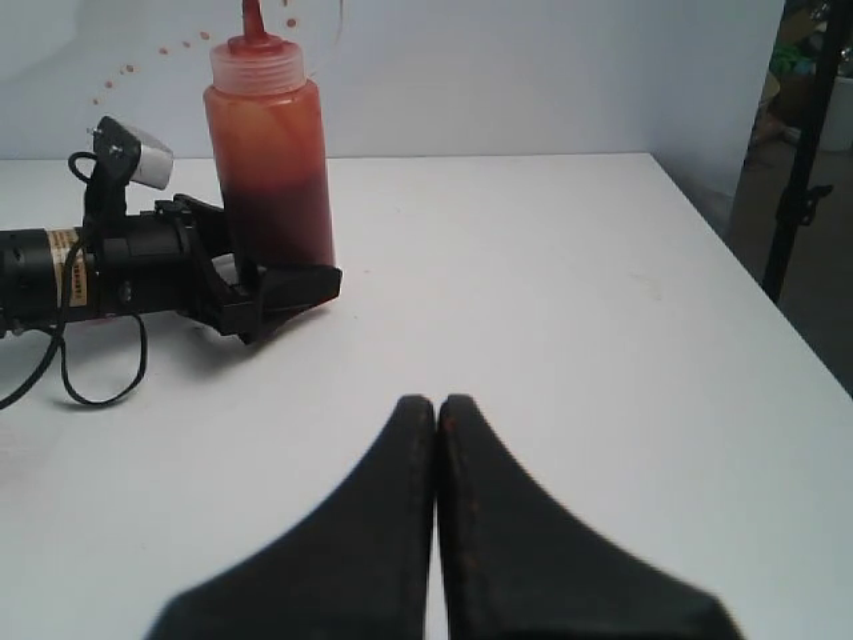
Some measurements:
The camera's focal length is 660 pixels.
Query: Would a 0.2 m advance of the TCP along its approach vector fall short of the bottle seen at x=269, y=160? (yes/no)
Result: yes
Query: can u tell if the bottle seen at x=269, y=160 is left or right of gripper
Reply in plain English.
Result: Horizontally, the bottle seen at x=269, y=160 is offset from the gripper to the left.
